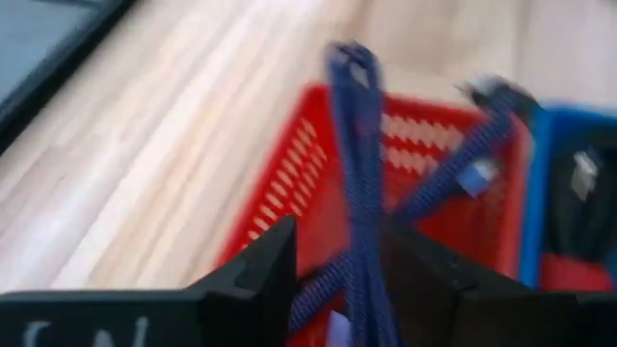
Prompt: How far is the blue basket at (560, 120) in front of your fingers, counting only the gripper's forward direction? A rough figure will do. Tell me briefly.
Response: Something like 48 mm.

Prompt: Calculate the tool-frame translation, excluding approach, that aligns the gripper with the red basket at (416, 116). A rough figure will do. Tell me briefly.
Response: It needs 46 mm right and 29 mm up.

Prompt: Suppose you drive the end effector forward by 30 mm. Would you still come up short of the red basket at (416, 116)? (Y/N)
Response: Y

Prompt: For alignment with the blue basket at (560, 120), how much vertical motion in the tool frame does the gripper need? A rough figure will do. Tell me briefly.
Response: Offset is 30 mm up.

